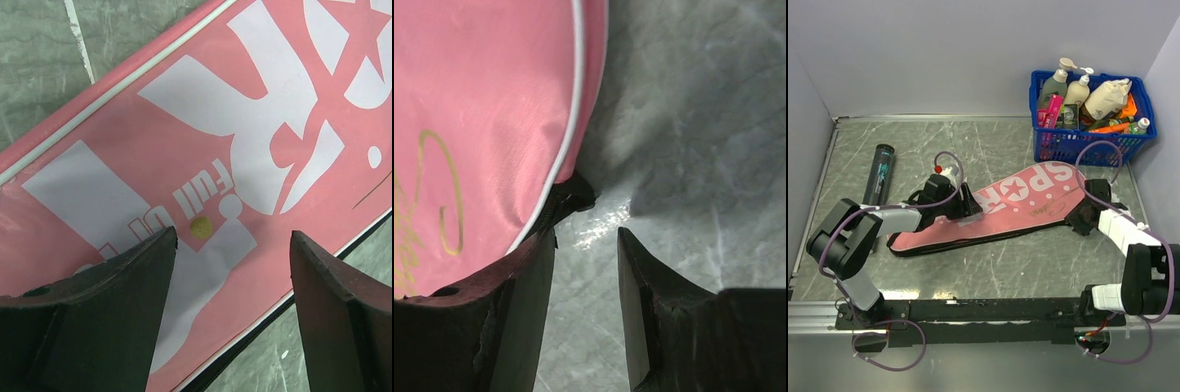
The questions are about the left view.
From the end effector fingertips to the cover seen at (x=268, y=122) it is 7 centimetres.
